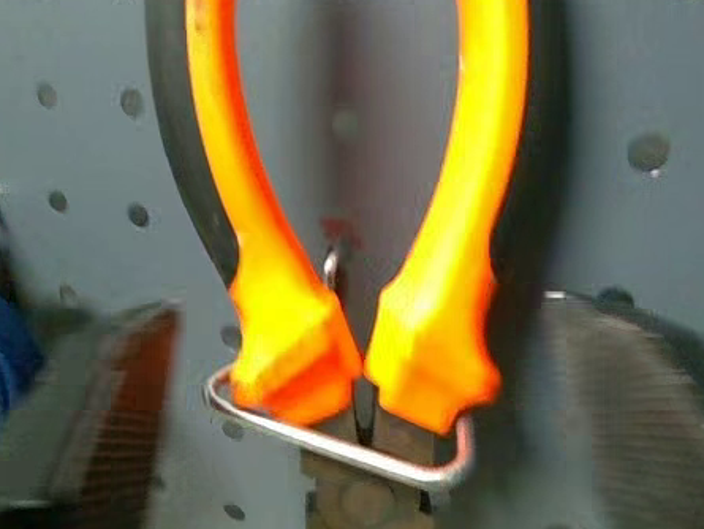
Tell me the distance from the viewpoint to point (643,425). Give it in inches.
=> 3.2 inches.
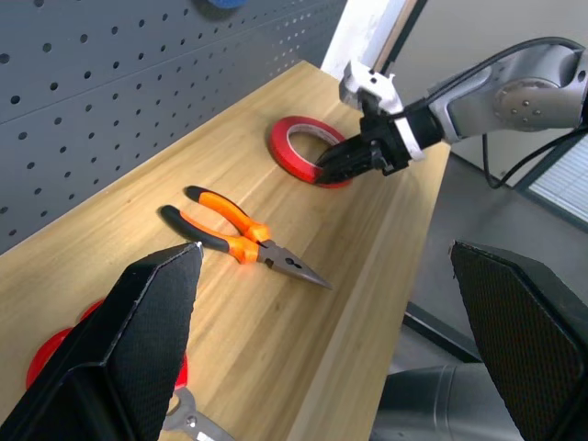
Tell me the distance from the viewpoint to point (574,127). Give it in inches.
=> 11.6 inches.
